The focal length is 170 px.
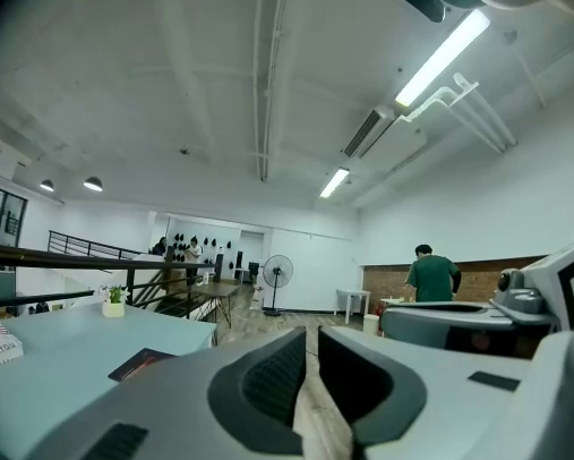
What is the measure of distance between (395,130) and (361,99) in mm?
692

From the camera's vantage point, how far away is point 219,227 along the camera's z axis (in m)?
5.794

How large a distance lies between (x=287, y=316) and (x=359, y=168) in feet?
11.450

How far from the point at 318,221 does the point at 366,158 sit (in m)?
2.380

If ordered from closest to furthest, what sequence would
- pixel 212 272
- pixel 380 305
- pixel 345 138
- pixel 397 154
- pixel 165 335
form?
pixel 165 335 → pixel 397 154 → pixel 345 138 → pixel 380 305 → pixel 212 272

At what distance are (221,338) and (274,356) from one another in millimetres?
2695

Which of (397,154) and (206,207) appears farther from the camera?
(206,207)

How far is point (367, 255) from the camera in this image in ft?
12.768

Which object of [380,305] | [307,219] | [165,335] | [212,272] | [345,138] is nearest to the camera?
[165,335]

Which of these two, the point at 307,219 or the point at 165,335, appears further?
the point at 307,219

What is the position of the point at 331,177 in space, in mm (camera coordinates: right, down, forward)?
(776, -956, 2944)

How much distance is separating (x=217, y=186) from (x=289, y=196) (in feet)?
6.014

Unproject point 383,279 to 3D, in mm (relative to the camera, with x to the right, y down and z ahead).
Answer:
(2088, 1072, 3276)

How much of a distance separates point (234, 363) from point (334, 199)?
475.0 centimetres

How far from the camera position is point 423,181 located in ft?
8.105

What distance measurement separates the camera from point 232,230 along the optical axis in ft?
19.155

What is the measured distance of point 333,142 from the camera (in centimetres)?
276.3

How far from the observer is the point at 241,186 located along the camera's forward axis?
169.83 inches

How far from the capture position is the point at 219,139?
333.6 centimetres

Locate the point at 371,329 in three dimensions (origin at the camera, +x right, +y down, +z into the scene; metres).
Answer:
(1.414, 1.689, 2.407)

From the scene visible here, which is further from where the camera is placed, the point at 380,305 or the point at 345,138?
the point at 380,305

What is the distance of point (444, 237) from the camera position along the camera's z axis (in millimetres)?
1928

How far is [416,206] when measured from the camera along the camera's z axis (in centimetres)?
260.2
